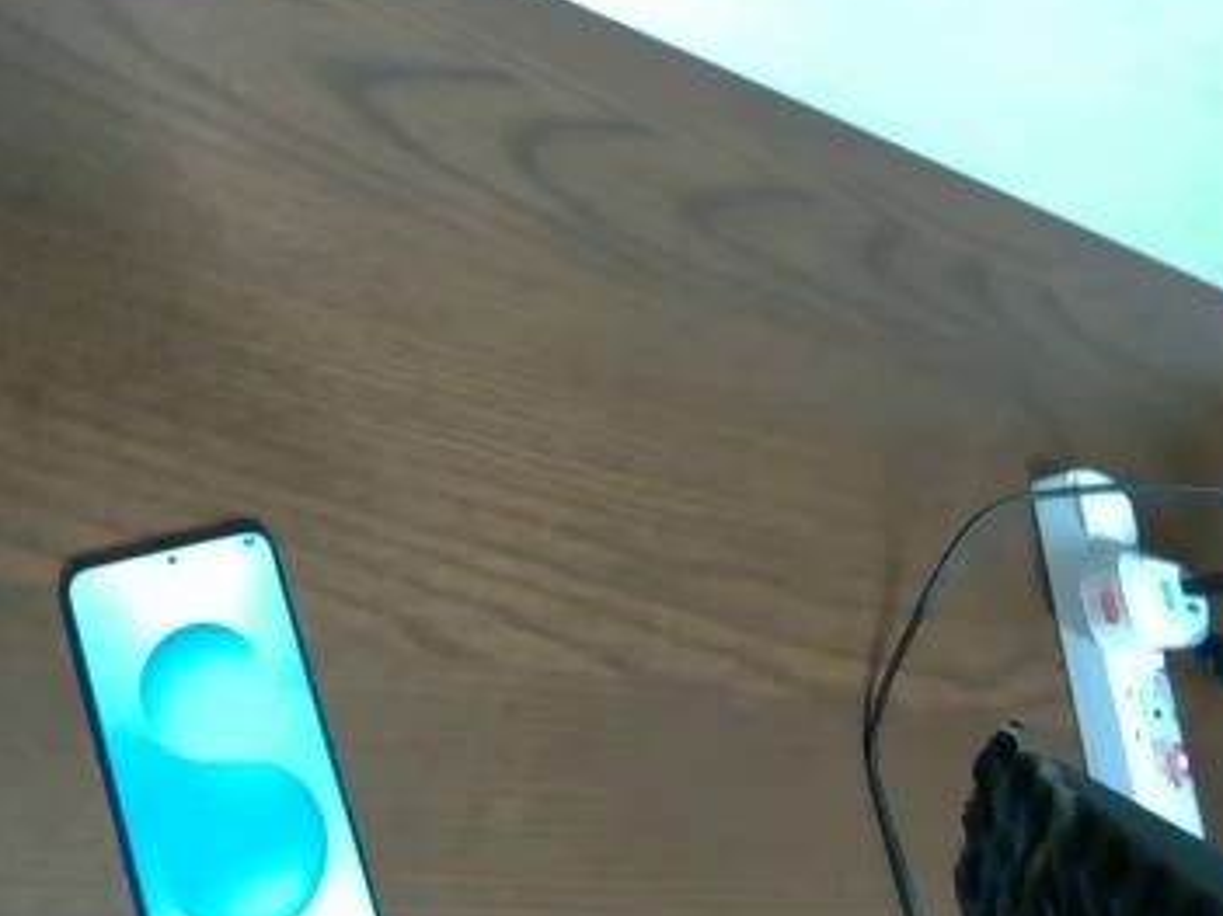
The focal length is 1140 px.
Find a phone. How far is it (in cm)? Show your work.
Location: (235, 816)
Edge pixels: (114, 811), (332, 750)
Size in pixels = sqrt((332 - 114)**2 + (811 - 750)**2) = 226 px
Actual size ~ 7.4 cm
Depth = focal length * actual size / size in pixels = 1140 * 7.4 / 226 = 37.3 cm
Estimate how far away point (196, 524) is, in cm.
40.3
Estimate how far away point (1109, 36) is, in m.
0.623
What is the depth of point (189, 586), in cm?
38.6
